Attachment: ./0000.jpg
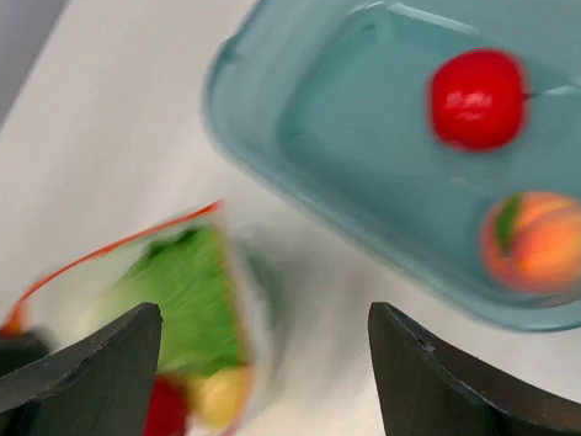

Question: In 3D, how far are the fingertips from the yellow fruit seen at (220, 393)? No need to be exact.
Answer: 21 centimeters.

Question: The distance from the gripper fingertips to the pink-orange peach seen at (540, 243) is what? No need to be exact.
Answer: 24 centimeters.

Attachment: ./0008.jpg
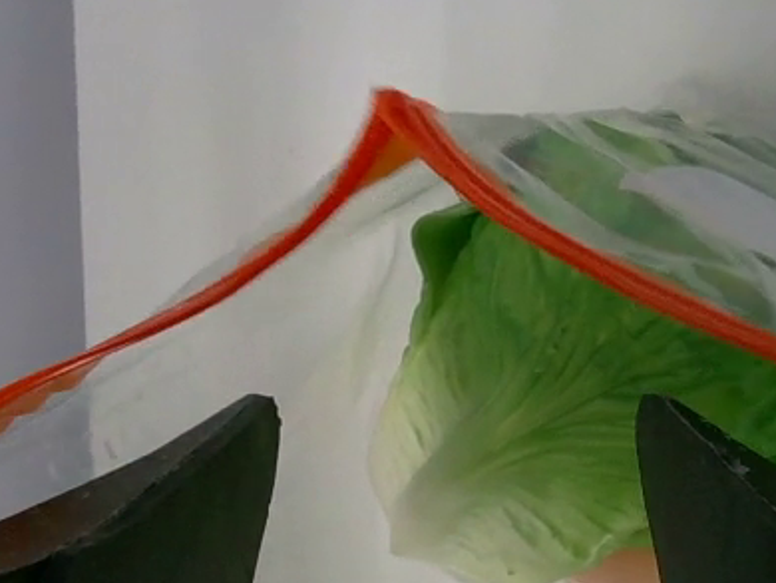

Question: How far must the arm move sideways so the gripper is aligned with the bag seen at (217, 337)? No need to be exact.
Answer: Left: 16 centimeters.

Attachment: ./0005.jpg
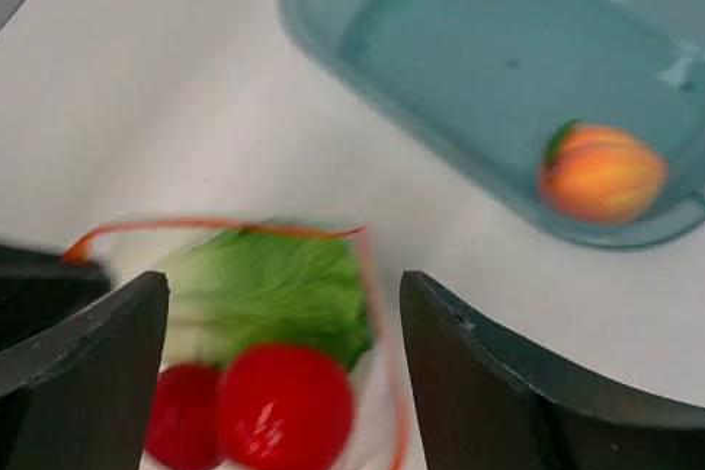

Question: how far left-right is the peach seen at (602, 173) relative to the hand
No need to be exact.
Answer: Right: 20 centimeters.

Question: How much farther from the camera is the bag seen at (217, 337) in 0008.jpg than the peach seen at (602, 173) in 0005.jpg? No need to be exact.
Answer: 12 centimeters.

